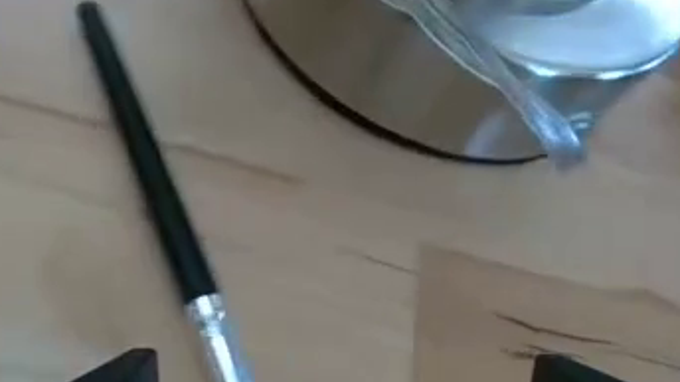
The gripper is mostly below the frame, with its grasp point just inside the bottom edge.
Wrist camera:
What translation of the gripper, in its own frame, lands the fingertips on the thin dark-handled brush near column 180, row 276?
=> I'd say 0.032 meters to the left, 0.008 meters up and 0.027 meters forward.
